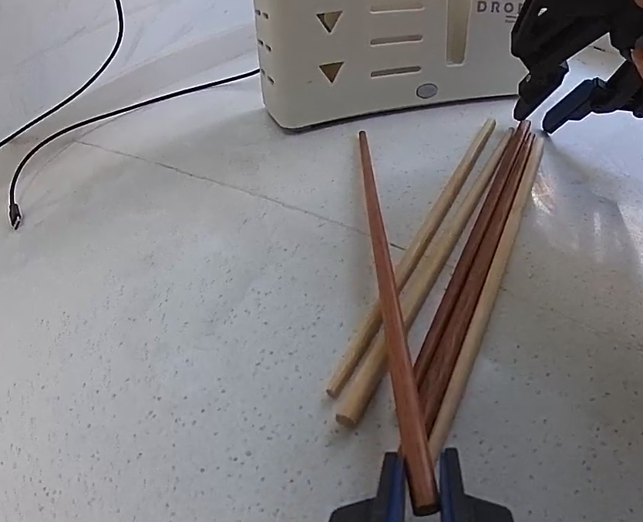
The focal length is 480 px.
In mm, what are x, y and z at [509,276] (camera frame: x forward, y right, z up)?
(194, 81, -5)

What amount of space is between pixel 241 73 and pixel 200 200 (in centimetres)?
26.5

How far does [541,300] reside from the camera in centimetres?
18.1

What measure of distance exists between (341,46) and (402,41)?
0.144ft

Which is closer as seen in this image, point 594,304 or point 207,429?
point 207,429

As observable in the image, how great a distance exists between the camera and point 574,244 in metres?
0.208

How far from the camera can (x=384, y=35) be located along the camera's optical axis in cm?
29.8

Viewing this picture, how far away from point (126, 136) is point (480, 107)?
11.75 inches

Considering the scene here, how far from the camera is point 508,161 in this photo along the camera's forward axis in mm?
264

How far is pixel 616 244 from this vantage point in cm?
20.5

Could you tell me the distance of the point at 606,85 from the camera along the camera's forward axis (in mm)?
250

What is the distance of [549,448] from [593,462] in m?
0.016

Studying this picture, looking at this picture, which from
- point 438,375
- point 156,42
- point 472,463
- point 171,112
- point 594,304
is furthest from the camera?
point 156,42

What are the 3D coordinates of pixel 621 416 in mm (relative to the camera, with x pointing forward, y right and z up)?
(133, 103, -52)

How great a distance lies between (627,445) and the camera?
0.410 feet

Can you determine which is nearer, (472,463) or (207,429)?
(472,463)

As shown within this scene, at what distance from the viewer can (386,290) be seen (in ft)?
0.574

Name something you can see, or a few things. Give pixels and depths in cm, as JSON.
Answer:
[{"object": "dark chopstick", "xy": [390, 301], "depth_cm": 17.0}, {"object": "worktop", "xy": [125, 378], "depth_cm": 17.9}]
